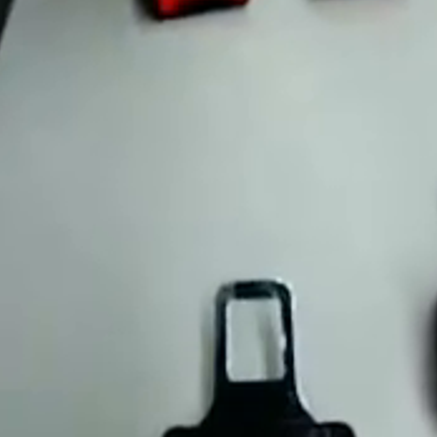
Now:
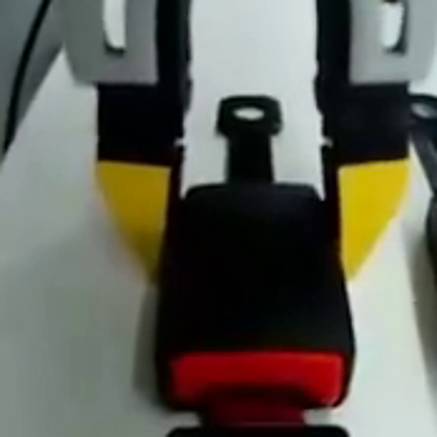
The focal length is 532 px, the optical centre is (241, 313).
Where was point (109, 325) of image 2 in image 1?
[113, 9]
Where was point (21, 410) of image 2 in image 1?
[66, 49]
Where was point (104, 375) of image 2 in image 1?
[114, 25]
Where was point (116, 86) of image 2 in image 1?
out of view
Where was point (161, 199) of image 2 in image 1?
out of view
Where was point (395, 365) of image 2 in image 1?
out of view
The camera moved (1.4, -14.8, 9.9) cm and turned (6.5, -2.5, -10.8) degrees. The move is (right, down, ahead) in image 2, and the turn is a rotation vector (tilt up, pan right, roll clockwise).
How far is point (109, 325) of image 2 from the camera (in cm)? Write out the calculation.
In image 1: (113, 9)
Lens distortion: too large to triangulate
Estimated depth ≈ 16.8 cm
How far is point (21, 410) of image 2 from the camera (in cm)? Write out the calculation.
In image 1: (66, 49)
Lens distortion: too large to triangulate
Estimated depth ≈ 15.1 cm
